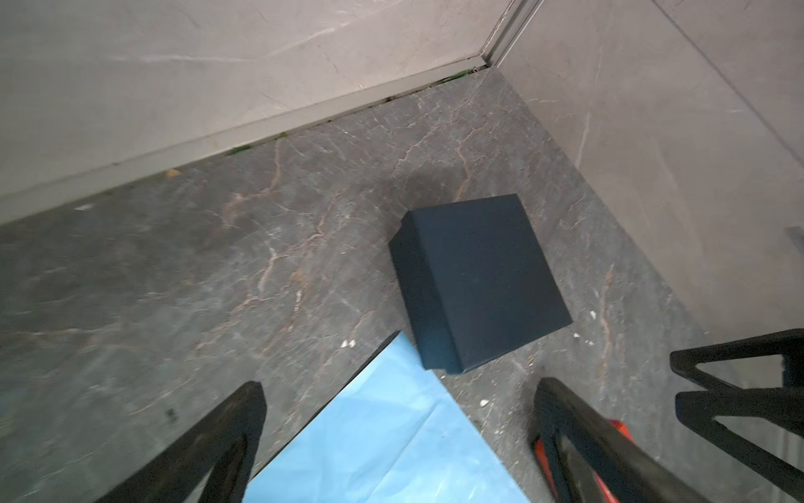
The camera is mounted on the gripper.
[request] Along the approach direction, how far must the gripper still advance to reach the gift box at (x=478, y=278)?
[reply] Approximately 139 millimeters
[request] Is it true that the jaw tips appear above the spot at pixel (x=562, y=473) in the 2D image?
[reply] Yes
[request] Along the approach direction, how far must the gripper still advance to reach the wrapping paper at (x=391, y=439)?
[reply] Approximately 81 millimeters
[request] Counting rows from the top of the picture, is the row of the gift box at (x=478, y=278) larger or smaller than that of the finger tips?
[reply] Smaller
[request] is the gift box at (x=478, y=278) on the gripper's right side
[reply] Yes
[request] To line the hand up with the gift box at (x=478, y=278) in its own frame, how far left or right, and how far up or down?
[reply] Right: 66 millimeters; down: 47 millimeters
